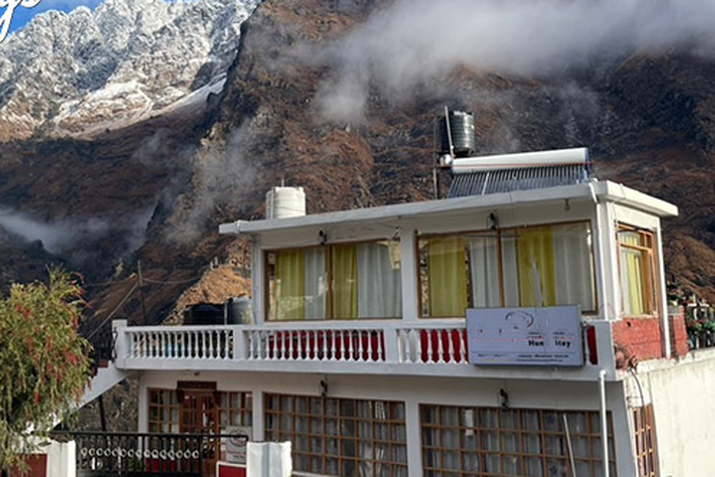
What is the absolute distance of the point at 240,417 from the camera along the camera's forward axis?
14.9m

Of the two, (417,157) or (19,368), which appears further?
(417,157)

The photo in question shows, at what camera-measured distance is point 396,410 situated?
43.1ft

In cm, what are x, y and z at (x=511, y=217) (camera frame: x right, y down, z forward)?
(253, -35, 1248)

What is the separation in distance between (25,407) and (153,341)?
478 centimetres

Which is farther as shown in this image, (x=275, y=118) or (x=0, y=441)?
(x=275, y=118)

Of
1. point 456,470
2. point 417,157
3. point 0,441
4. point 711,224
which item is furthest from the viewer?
point 417,157

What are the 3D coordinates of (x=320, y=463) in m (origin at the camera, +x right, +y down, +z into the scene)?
(-0.71, 4.24, 13.94)

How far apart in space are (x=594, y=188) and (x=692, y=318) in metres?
5.68

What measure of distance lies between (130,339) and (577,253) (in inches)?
364

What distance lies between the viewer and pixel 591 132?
244 ft

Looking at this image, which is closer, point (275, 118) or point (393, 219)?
point (393, 219)

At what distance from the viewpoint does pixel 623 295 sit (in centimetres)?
1218

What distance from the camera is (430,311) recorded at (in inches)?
519

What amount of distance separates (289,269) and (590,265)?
19.2 ft

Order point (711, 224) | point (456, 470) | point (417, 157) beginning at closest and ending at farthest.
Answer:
point (456, 470) → point (711, 224) → point (417, 157)

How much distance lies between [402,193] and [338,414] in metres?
55.1

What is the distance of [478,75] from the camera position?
80059mm

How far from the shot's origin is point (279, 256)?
15.1m

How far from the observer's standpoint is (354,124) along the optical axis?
78.3 meters

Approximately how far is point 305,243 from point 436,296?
2.99 meters

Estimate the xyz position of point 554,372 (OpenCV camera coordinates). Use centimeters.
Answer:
(284, 195, 1097)

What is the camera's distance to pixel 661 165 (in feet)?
217
